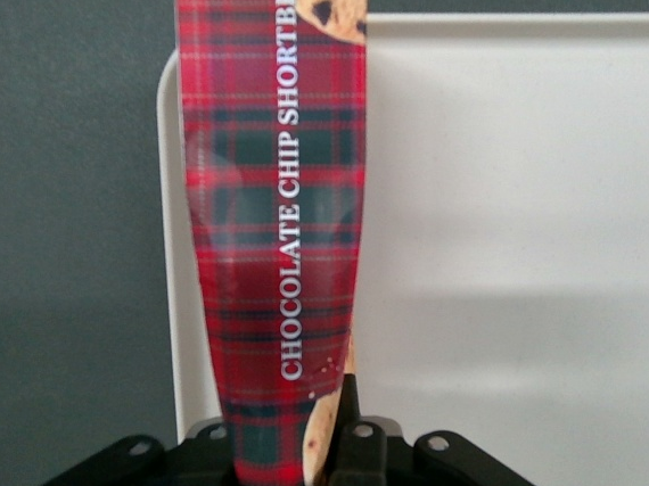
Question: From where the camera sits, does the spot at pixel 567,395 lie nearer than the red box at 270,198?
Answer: No

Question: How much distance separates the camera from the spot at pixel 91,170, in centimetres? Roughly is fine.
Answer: 18 centimetres

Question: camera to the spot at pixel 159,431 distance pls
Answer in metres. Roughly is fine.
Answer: 0.19 metres

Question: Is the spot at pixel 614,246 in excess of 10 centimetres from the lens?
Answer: Yes

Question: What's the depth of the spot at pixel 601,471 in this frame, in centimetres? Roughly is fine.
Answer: 19 centimetres

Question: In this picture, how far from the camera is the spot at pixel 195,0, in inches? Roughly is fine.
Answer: 3 inches

